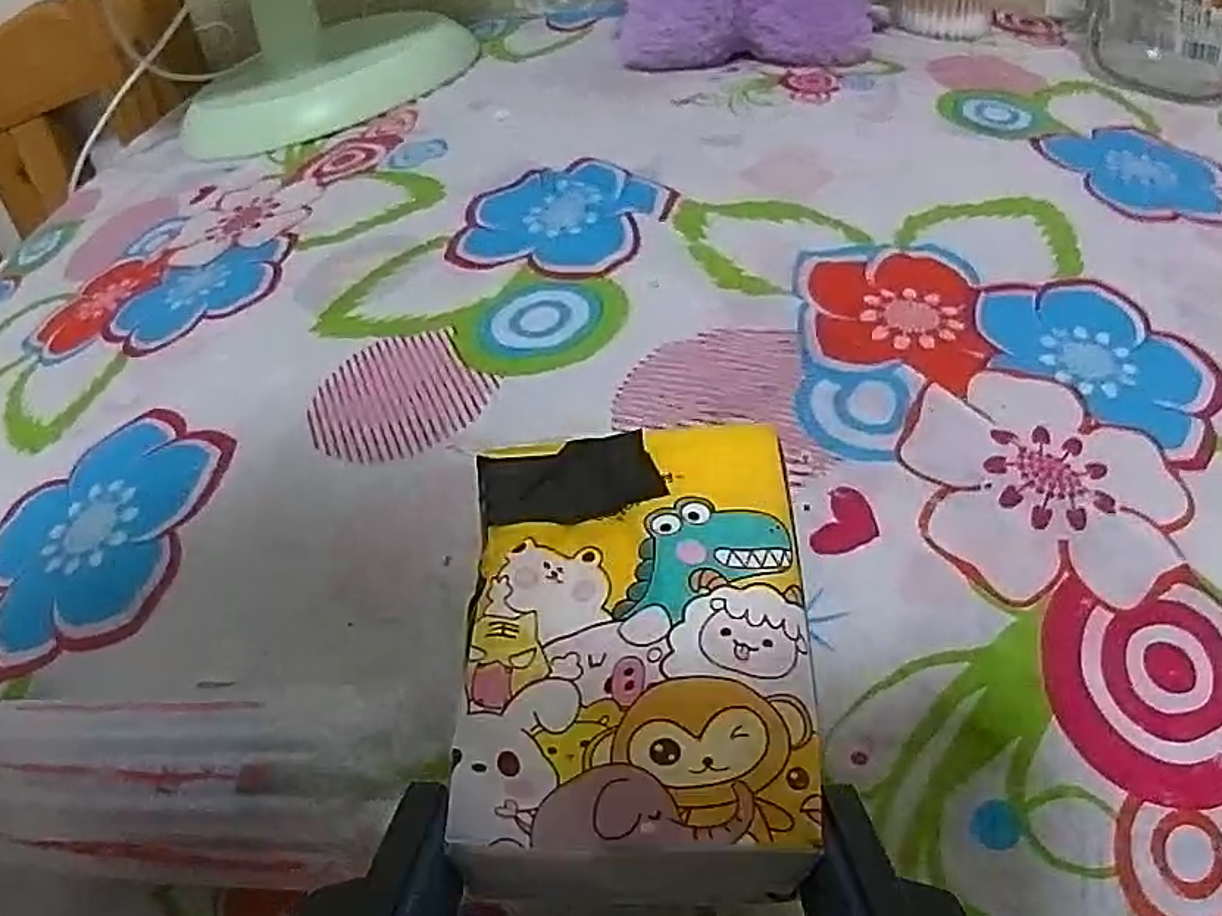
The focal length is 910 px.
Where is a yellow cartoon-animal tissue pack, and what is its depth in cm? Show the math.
Location: (640, 750)
Endpoints: (466, 664), (809, 664)
Size in the image = 809 − 466 = 343 px
Actual size ≈ 4.7 cm
Distance = focal length × actual size ÷ size in the image = 910 × 4.7 ÷ 343 = 12.5 cm
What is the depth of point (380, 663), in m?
0.17
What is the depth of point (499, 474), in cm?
14.5
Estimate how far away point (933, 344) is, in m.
0.22
